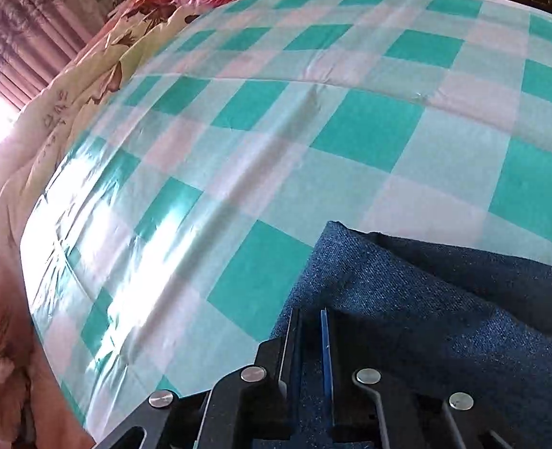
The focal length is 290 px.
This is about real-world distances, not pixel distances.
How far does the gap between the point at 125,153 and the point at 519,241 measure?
1.143ft

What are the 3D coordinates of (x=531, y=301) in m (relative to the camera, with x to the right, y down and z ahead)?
(0.097, 0.028, 0.078)

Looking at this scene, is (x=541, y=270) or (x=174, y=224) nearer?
(x=541, y=270)

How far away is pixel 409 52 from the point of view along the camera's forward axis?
19.3cm

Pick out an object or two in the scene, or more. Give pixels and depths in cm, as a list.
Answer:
- jeans (481, 359): 7.8 cm

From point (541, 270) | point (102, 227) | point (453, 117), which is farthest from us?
point (102, 227)

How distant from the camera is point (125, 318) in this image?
0.629 ft

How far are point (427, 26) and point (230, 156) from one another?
218 mm

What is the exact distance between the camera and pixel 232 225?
181 millimetres

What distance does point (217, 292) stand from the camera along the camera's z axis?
165mm

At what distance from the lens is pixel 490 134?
0.13m

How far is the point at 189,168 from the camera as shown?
0.755 ft

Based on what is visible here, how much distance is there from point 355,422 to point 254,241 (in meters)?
0.12

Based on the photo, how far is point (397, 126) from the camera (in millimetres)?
163

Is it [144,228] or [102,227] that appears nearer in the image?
[144,228]

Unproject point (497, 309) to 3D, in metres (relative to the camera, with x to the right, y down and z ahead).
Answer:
(0.081, 0.030, 0.083)

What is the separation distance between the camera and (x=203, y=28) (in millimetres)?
399

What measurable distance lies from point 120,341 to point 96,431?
0.09 m
